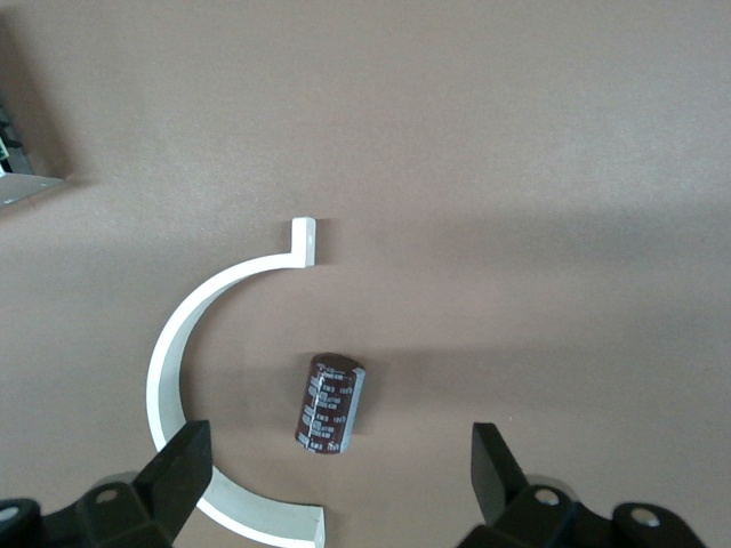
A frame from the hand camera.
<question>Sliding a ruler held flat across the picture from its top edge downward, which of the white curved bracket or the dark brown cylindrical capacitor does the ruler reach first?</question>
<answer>The dark brown cylindrical capacitor.</answer>
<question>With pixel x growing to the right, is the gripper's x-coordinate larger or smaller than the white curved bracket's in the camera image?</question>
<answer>Larger.</answer>
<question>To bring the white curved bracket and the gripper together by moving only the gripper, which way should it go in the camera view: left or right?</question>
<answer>Left.</answer>
